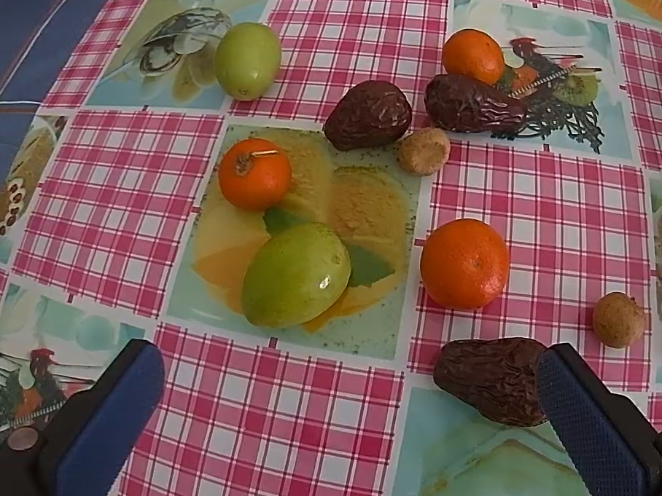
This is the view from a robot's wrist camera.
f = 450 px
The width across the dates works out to 43mm.
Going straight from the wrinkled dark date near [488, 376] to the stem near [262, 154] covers 136mm.
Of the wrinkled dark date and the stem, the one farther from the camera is the stem.
